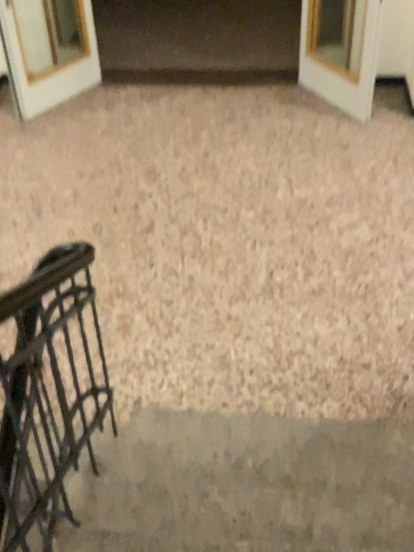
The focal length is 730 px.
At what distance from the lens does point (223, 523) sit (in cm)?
238

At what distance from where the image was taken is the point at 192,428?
309 cm

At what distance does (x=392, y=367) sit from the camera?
359 cm

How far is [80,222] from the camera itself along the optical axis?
4.71 metres

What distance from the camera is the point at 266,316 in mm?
3949

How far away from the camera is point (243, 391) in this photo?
3.49 metres

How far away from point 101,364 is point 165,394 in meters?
1.02

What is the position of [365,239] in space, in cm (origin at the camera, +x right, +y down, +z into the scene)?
(97, -22, 448)

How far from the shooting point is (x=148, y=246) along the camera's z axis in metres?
4.50

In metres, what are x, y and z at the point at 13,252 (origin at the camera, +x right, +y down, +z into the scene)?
(-1.19, -0.14, 4.46)

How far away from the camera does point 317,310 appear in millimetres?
3970

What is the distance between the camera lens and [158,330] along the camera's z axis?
153 inches

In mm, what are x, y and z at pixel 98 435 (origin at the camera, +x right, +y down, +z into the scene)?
(-446, 652, 2971)

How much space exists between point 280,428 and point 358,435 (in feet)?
1.07
